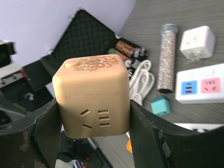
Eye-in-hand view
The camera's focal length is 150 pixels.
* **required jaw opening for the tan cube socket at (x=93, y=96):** 5.4 centimetres
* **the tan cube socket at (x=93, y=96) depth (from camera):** 10.9 centimetres
